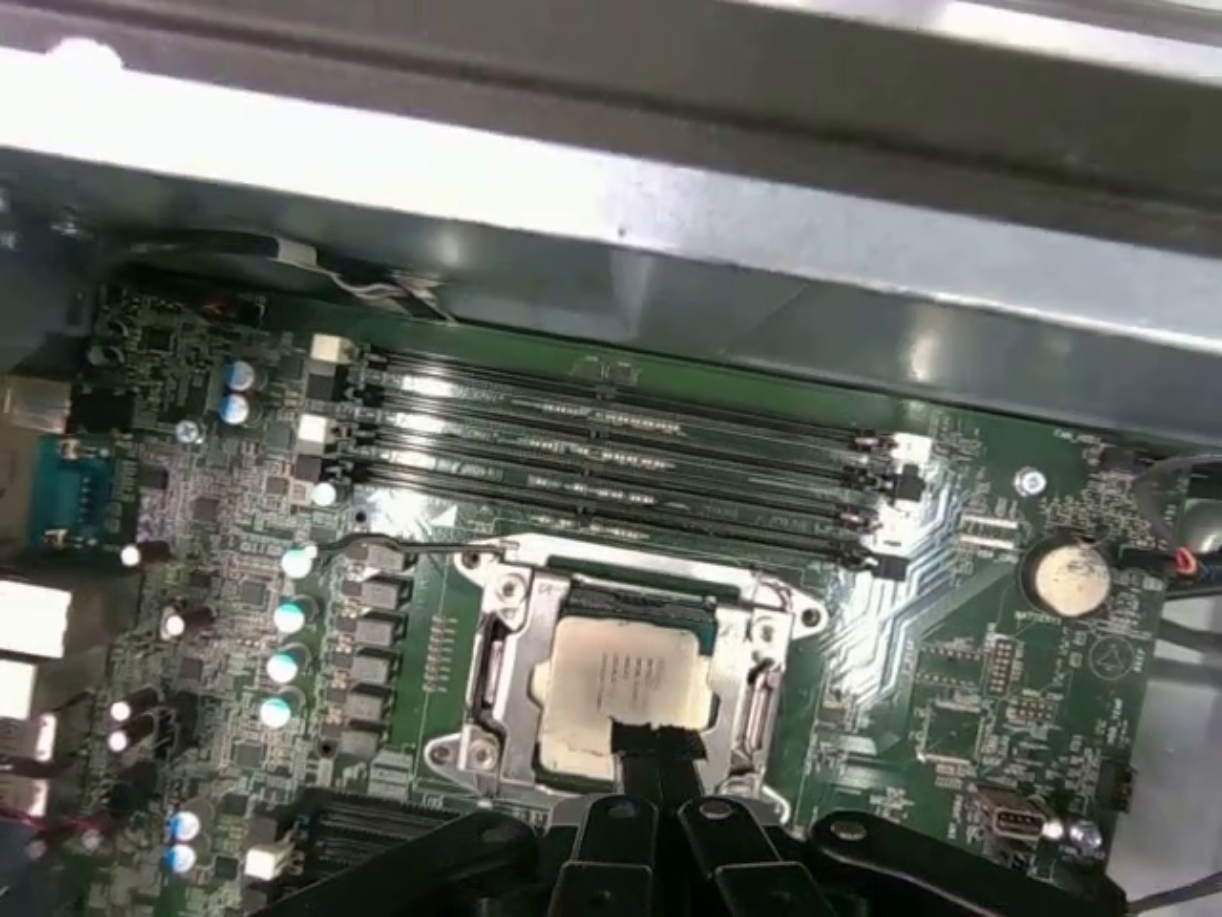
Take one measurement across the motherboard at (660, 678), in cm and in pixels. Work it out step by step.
Physical size: about 28.4 cm
Edge pixels: (138, 596), (1129, 753)
Size in the image = sqrt((1129 - 138)^2 + (753 - 596)^2) = 1003 px
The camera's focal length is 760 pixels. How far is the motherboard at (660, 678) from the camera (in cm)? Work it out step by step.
Depth = focal length * physical size / size in the image = 760 * 28.4 / 1003 = 21.5 cm
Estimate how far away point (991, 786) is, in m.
0.212
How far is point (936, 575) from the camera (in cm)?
21.0
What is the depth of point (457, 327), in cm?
20.7
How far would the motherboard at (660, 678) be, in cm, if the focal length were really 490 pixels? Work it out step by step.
Depth = focal length * physical size / size in the image = 490 * 28.4 / 1003 = 13.9 cm
